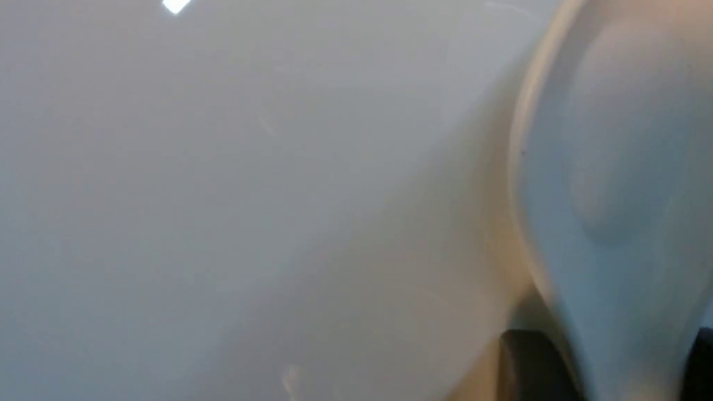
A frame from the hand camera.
Input: Distance of pixel (624,271) relative to pixel (102,229)? Answer in centimetres. Leave out the unit.
Output: 8.9
Input: Quick one: depth of pixel (48,352)? Answer in centimetres. Leave out the unit.
Output: 10.6
Input: At what distance from the camera does pixel (102,229) appear? Answer in centimetres. Leave out the unit.
Output: 10.5
Input: Need depth of pixel (585,206) from the camera. Answer in centimetres. Leave out the unit.
Output: 10.7
Input: What is the depth value of pixel (540,149)? Answer in centimetres. Leave out the unit.
Output: 10.5
Input: How far away does pixel (624,271) sit from the point where this was shot? Answer in centimetres. Leave out the unit.
Output: 10.8
Input: Along the viewing direction, how far away is pixel (560,81)? Answer in centimetres. Leave out the unit.
Output: 10.4
